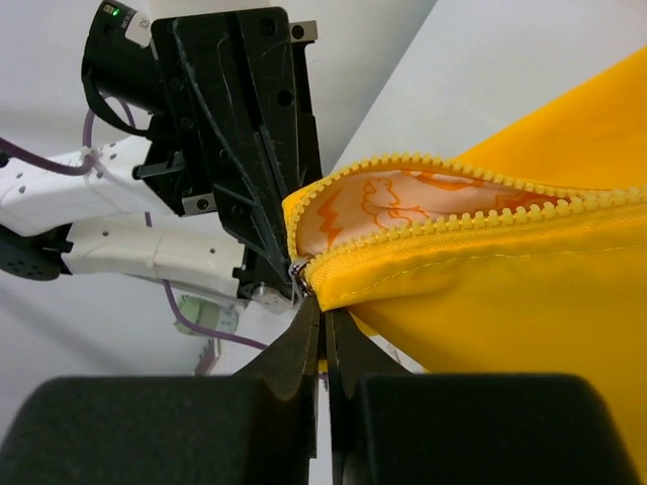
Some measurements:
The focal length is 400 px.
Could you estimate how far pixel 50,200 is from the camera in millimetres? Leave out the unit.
358

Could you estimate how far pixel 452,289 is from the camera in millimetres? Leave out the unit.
128

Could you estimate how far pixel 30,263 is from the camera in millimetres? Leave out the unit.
423

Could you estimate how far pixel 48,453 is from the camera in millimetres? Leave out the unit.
30

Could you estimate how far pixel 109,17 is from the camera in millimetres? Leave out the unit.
230

